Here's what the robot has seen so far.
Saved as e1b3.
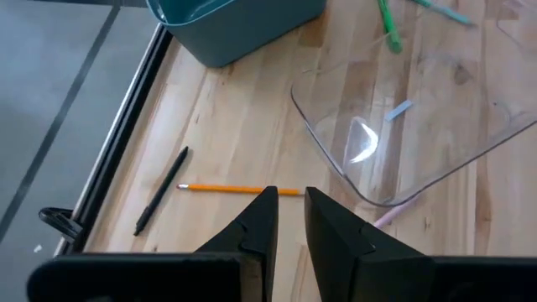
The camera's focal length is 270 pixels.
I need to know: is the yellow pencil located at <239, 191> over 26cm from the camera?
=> yes
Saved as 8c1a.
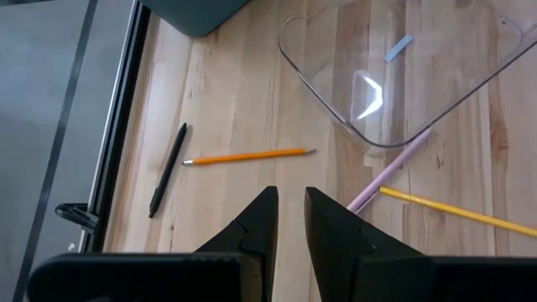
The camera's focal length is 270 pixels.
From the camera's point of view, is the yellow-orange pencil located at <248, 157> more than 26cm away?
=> yes
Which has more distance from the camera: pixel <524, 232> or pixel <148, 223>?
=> pixel <148, 223>
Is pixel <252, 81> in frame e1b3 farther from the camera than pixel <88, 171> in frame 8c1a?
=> no
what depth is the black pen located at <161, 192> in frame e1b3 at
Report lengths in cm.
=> about 39.6cm
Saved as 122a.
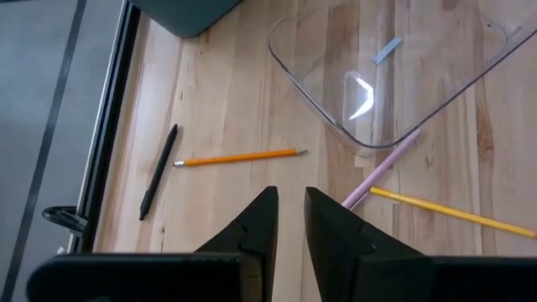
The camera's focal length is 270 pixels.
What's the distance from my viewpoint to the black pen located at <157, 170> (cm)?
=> about 39.0cm
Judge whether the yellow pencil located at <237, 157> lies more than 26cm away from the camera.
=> yes
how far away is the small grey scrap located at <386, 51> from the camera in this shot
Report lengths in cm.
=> about 35.1cm
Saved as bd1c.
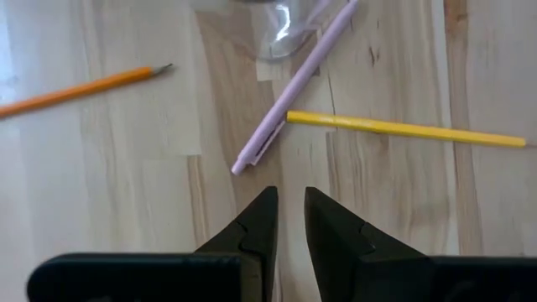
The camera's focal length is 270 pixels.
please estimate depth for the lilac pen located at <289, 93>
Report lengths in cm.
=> about 18.9cm
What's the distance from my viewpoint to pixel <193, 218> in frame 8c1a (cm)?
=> about 37.3cm
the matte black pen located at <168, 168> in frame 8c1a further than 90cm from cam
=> no
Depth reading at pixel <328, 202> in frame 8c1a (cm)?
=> about 8.9cm
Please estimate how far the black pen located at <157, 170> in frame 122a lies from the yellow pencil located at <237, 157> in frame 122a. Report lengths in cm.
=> about 12.0cm
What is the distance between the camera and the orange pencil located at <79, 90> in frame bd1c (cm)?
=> about 19.5cm
